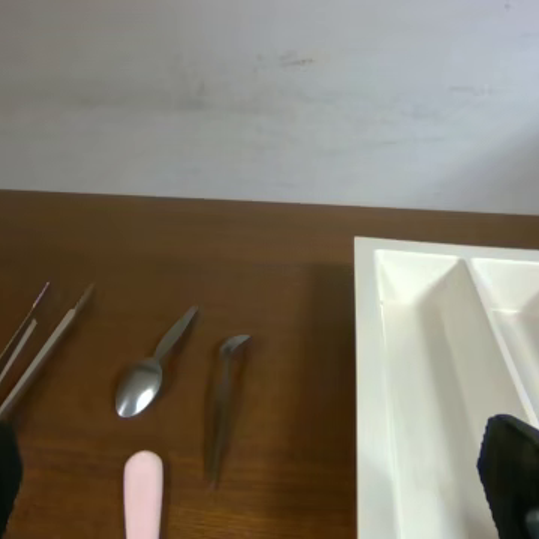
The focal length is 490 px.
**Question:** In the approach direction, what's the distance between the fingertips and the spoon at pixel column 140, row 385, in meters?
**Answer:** 0.195 m forward.

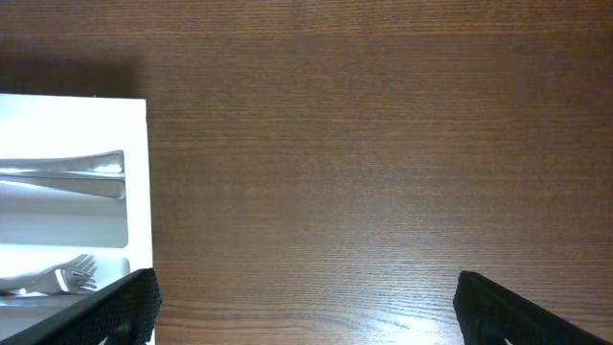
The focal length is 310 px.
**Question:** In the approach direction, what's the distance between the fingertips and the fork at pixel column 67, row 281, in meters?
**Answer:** 0.146 m forward.

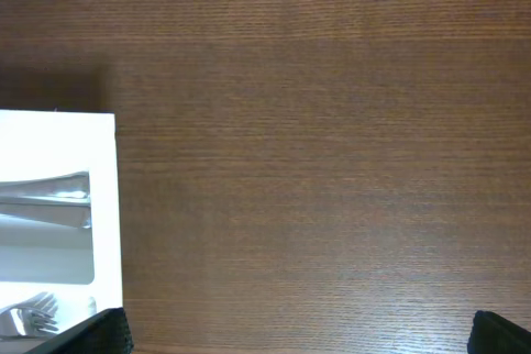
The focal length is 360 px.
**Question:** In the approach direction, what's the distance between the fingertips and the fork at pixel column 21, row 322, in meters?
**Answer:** 0.146 m forward.

